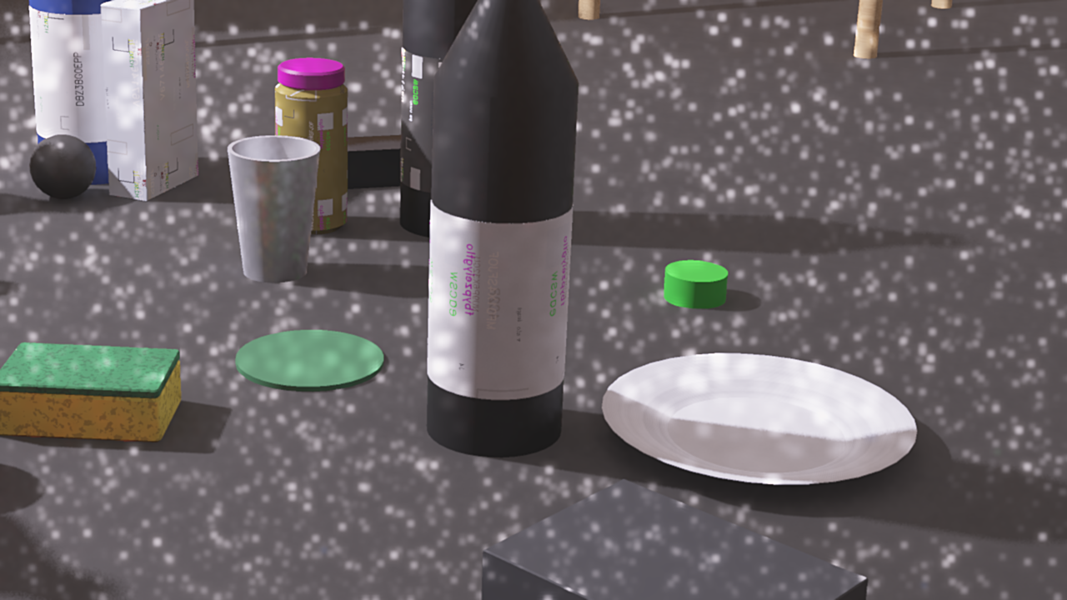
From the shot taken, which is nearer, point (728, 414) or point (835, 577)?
point (835, 577)

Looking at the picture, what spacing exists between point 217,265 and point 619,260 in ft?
1.078

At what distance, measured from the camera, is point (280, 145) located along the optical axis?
143.1 centimetres

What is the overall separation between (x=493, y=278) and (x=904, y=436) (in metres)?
0.285

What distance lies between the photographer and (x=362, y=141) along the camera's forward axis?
166.8 centimetres

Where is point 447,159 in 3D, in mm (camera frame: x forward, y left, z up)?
(1083, 52, 84)

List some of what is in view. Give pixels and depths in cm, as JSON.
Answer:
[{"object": "jar", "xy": [322, 123], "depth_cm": 148.6}, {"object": "coaster", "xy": [309, 361], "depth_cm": 125.8}]

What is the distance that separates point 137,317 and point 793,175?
69.7 cm

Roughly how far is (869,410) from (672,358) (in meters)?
0.142

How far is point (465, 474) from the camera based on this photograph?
1.111 m

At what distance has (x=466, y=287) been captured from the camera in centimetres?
110.0

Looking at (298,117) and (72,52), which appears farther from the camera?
(72,52)

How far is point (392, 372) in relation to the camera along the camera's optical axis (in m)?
1.255

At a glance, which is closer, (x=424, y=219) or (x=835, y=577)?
(x=835, y=577)

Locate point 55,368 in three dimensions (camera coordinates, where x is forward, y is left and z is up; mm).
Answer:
(1147, 304, -44)

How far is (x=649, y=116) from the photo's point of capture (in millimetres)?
1936

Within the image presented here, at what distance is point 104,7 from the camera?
5.059 feet

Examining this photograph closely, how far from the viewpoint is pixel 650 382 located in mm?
1221
